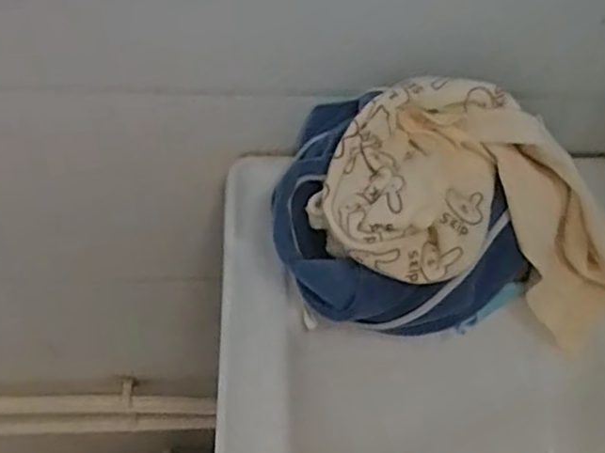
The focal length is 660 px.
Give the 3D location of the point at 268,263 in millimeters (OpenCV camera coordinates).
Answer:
(-31, 34, 604)

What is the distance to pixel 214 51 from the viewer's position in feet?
1.960

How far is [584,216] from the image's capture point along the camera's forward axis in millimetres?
565

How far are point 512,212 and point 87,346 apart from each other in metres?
0.639

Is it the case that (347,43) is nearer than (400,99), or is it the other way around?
(400,99)

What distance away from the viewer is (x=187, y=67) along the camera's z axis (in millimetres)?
607

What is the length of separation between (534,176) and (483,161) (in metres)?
0.045

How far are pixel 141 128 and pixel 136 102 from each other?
36 millimetres

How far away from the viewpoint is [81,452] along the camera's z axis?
1201 millimetres

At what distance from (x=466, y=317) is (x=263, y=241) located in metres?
0.193

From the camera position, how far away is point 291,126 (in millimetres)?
660

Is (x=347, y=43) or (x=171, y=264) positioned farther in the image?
(x=171, y=264)

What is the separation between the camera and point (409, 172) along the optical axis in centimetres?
49.6

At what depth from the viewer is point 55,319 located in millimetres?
884

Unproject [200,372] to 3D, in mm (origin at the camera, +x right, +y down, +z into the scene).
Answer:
(-148, 213, 963)

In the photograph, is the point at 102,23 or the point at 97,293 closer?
the point at 102,23

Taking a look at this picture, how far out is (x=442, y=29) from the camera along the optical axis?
0.602 meters

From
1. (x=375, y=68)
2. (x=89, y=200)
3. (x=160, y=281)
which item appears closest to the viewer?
(x=375, y=68)

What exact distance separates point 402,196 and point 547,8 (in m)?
0.250

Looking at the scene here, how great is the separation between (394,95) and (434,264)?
0.138 meters

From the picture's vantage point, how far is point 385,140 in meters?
0.530

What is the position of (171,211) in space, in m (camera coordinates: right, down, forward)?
(-0.150, -0.017, 0.759)

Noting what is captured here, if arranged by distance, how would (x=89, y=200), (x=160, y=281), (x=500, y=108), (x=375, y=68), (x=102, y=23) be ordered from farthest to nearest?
(x=160, y=281)
(x=89, y=200)
(x=375, y=68)
(x=102, y=23)
(x=500, y=108)
